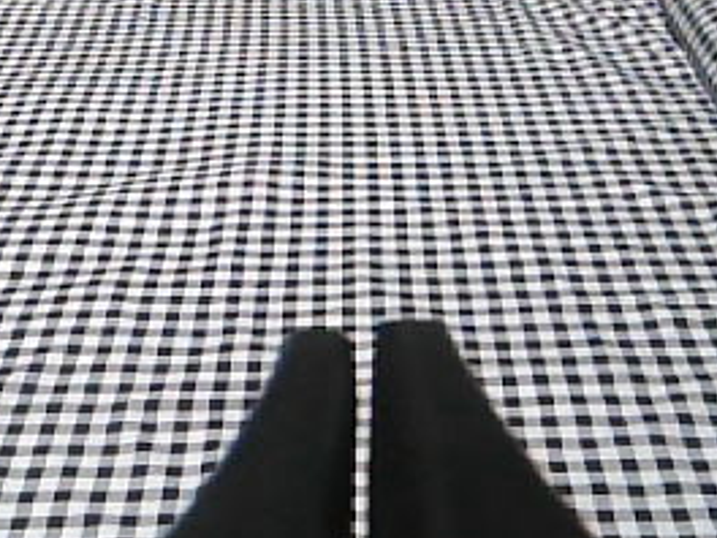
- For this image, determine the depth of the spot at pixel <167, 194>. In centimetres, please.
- 108.0 cm
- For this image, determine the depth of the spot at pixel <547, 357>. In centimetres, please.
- 88.4 cm
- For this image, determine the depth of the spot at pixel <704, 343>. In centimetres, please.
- 88.8 cm
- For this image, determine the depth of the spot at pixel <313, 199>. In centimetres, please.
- 106.5 cm
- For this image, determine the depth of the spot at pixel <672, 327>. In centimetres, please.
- 90.5 cm
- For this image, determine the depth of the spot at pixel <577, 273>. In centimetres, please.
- 96.6 cm
